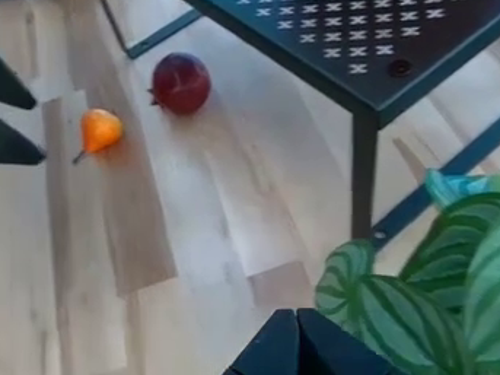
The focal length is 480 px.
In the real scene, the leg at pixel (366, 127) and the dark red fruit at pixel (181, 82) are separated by 22 centimetres, point to point.
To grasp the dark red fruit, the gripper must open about 4 centimetres.
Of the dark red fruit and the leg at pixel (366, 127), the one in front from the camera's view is the leg.
